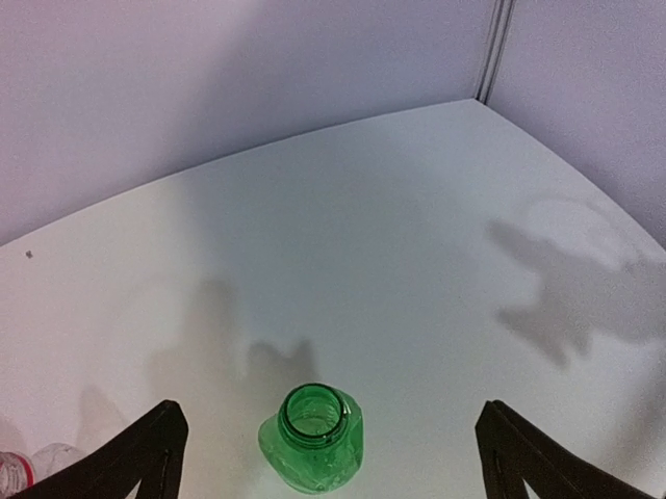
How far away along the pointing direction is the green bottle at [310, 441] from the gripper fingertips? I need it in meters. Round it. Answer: 0.02
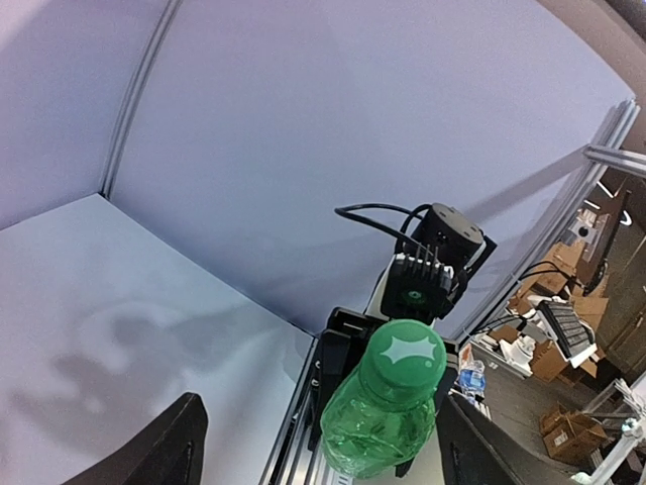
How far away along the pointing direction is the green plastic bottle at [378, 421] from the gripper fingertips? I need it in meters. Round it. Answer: 0.02
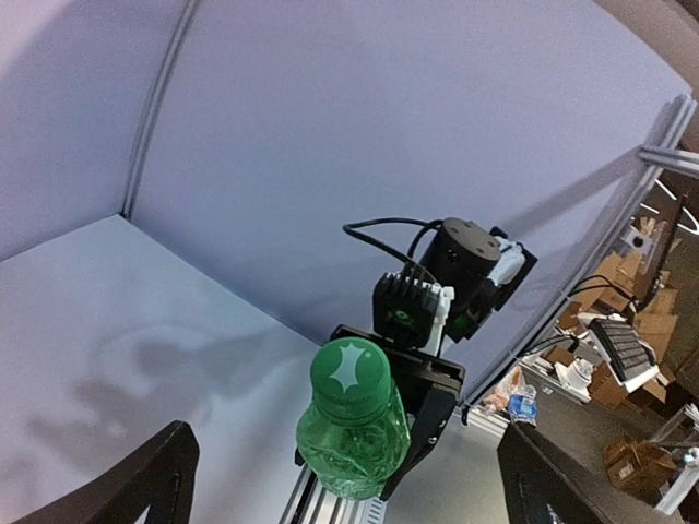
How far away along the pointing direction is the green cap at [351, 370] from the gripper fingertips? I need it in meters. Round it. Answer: 0.04
